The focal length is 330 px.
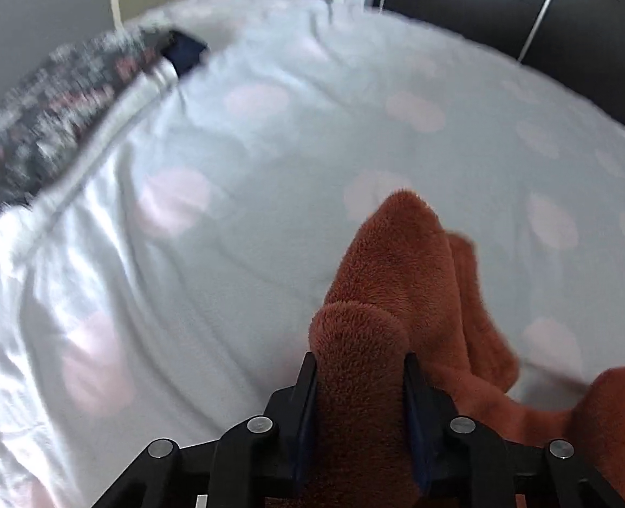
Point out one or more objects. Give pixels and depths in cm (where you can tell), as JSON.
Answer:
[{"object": "rust-brown fleece garment", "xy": [391, 255]}, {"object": "dark patterned cloth", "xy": [62, 108]}, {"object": "bed", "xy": [196, 233], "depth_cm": 26.0}]

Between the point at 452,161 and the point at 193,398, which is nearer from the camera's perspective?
the point at 193,398

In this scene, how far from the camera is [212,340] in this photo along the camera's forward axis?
0.217m

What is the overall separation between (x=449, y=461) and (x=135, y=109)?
1.431 feet

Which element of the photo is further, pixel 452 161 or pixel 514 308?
pixel 452 161

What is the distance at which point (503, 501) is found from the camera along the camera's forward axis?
0.144ft

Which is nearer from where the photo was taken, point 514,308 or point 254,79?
point 514,308

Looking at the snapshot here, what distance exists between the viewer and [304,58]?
16.28 inches

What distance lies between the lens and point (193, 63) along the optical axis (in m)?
0.381

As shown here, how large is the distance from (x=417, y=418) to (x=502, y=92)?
1.731 feet

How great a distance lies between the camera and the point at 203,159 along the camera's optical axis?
0.303m

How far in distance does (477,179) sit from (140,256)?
0.326 meters

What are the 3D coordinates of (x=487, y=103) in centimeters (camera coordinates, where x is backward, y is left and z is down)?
(-39.1, -24.4, -22.4)

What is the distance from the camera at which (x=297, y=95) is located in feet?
1.188

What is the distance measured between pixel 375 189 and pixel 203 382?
0.706 ft

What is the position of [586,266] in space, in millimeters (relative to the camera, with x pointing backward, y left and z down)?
(-233, -258, 9)

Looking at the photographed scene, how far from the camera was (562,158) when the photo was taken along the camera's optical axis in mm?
327

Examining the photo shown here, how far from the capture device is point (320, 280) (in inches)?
9.55
